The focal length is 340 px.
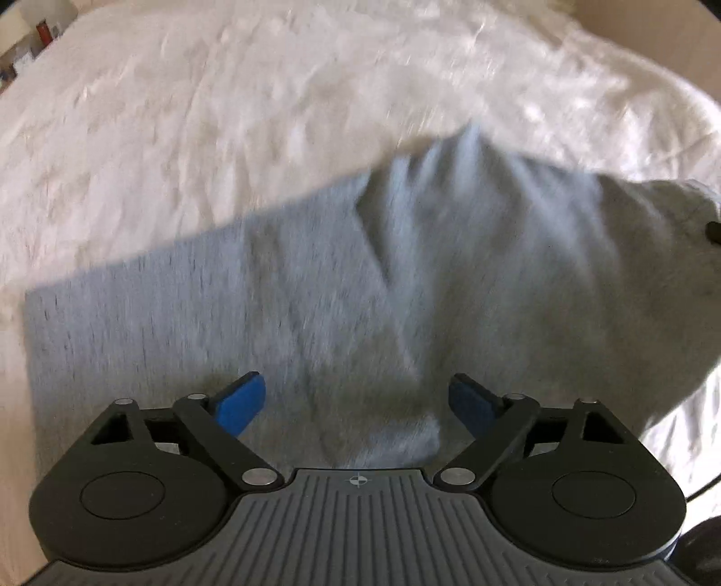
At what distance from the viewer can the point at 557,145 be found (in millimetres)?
253

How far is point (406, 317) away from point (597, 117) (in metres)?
0.379

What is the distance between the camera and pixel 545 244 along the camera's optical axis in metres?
0.187

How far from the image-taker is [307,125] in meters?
0.240

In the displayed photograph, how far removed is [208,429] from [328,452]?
0.076m

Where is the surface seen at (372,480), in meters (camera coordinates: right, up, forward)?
(0.003, -0.035, 0.062)

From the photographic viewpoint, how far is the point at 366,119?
244mm

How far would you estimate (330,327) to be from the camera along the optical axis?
16.4cm

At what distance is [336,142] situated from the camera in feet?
0.762

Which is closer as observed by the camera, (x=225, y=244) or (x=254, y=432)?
(x=254, y=432)

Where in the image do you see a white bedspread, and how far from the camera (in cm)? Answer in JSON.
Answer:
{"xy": [225, 99], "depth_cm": 25.6}

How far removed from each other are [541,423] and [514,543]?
0.166 feet

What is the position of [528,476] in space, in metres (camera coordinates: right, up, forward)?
(0.035, -0.035, 0.058)

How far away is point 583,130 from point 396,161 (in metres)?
0.247

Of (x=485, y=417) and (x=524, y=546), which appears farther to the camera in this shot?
(x=485, y=417)

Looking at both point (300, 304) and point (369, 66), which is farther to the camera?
point (369, 66)

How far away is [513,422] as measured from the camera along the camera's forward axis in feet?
0.266

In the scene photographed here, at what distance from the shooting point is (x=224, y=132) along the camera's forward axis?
0.236 m
